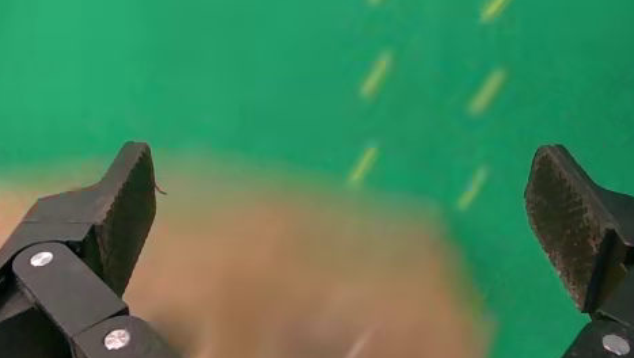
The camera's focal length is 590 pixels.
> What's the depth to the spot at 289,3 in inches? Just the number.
15.4
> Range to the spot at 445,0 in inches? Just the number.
15.3
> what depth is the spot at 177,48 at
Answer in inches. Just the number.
15.6
